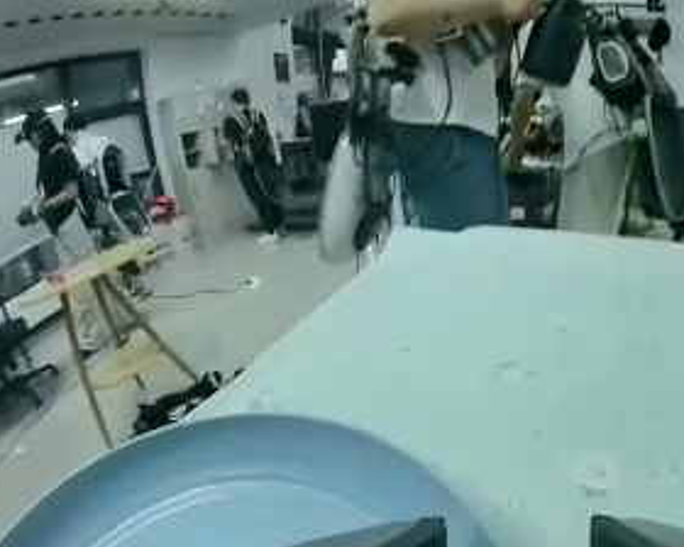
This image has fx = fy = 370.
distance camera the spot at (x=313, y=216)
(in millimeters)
4748 millimeters or so.
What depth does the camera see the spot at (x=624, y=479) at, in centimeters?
11.7 centimeters from the camera.
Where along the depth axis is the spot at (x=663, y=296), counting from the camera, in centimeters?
It's 24.3 centimeters away.
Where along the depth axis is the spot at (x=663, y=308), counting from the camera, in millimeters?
Maybe 225 millimeters.
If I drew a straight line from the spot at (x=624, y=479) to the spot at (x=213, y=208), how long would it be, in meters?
Best guess: 5.204 meters.
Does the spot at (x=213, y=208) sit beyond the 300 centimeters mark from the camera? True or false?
true
